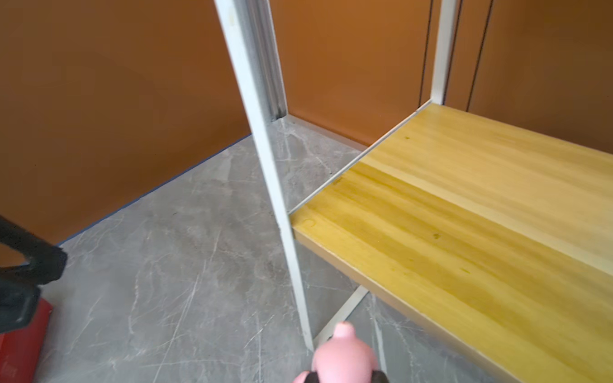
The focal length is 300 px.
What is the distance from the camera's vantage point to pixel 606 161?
0.198 metres

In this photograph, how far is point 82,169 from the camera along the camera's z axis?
518 millimetres

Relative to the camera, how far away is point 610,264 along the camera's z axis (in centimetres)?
14.0

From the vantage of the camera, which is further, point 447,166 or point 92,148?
point 92,148

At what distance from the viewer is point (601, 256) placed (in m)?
0.144

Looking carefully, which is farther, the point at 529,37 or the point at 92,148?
the point at 92,148

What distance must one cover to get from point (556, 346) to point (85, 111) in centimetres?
59.3

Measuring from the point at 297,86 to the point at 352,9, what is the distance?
0.676ft

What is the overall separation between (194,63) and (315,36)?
215 millimetres

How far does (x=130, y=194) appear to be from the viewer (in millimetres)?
576

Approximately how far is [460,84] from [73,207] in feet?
1.981

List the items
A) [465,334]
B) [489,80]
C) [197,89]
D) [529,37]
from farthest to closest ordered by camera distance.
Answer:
[197,89] → [489,80] → [529,37] → [465,334]

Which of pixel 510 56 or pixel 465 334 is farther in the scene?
pixel 510 56

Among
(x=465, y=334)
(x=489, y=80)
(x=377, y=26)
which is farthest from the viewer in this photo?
(x=377, y=26)

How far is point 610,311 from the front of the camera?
0.404ft

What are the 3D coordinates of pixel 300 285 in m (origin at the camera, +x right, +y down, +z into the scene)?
(-0.004, 0.066, 0.226)

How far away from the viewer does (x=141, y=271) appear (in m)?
0.407

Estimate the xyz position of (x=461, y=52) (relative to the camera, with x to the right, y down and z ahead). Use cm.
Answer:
(20.1, -16.7, 37.9)

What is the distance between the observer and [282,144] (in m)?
0.583

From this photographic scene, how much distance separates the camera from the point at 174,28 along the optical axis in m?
0.534

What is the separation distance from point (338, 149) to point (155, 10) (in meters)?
0.337

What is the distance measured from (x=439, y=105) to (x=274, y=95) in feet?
1.505

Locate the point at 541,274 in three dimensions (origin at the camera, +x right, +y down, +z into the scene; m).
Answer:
(0.123, 0.041, 0.142)
